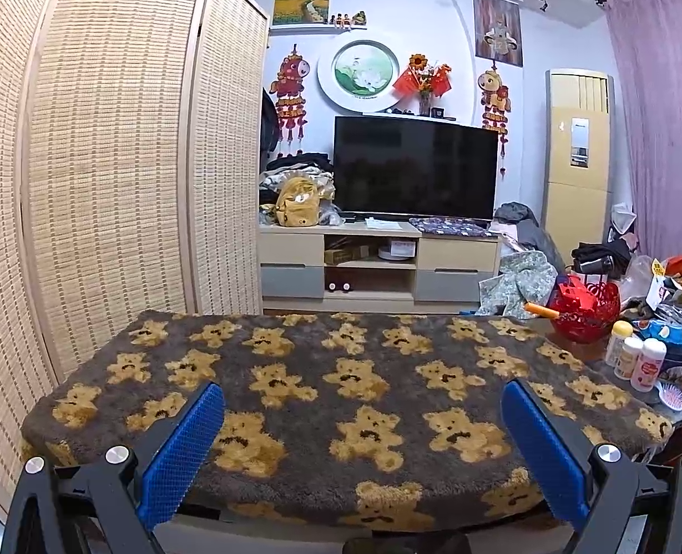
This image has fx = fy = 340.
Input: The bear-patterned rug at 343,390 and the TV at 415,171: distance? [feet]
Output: 5.9 ft
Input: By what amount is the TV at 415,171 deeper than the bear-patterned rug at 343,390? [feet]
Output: 5.0 ft
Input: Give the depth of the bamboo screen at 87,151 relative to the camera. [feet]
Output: 2.0 ft
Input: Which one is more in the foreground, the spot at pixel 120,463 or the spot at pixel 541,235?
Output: the spot at pixel 120,463
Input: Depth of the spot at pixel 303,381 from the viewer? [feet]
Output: 1.9 ft
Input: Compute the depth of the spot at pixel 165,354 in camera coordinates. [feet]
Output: 2.1 ft
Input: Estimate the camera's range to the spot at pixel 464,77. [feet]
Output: 6.6 ft
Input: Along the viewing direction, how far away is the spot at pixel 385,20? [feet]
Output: 6.2 ft
